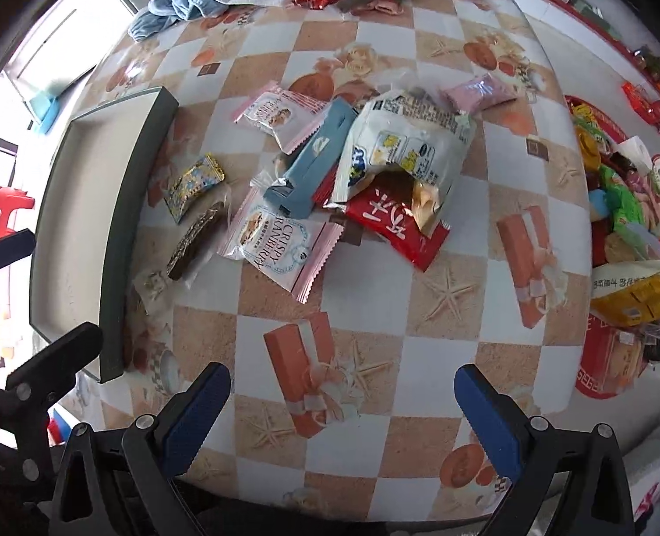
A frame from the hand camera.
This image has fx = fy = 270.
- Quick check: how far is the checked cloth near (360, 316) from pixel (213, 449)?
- about 18.3 cm
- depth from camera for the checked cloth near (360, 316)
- about 18.9 cm
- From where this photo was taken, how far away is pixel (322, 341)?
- about 19.0 cm
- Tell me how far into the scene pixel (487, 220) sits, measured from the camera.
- about 18.7 cm
